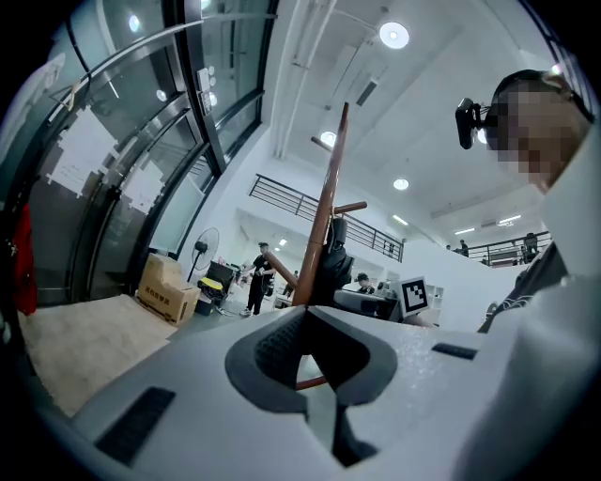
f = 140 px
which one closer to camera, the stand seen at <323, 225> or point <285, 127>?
stand seen at <323, 225>
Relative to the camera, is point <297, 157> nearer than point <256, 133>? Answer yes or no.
no
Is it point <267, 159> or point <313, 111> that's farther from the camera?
point <267, 159>
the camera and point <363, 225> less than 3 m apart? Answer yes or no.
no
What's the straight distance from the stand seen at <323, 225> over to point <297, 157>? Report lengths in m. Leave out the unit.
5.34
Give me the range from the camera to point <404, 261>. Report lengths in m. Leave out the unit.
4.83
